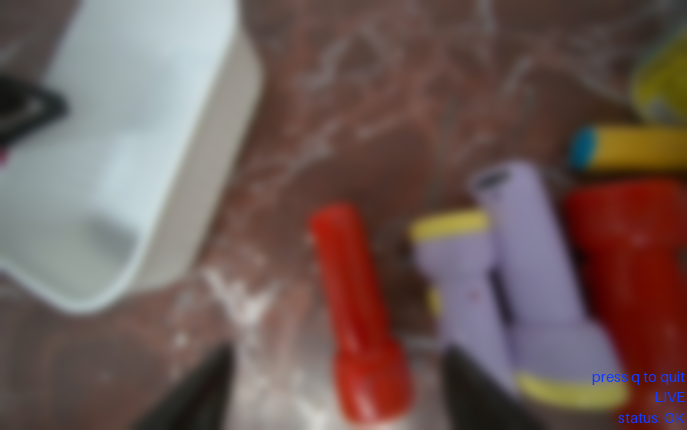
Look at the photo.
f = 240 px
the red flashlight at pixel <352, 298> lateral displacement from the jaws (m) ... right 0.010
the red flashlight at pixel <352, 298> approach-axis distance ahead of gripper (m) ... 0.053
